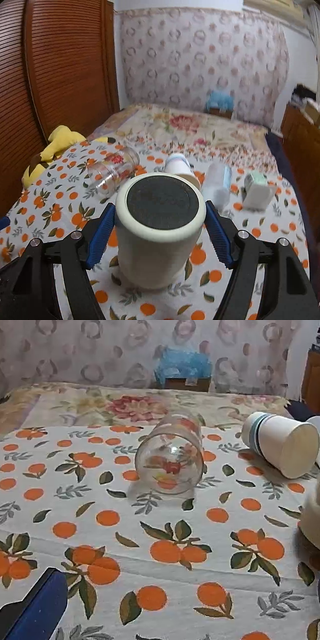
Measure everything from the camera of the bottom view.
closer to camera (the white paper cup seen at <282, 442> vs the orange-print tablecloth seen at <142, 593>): the orange-print tablecloth
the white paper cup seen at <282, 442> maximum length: 10.2 cm
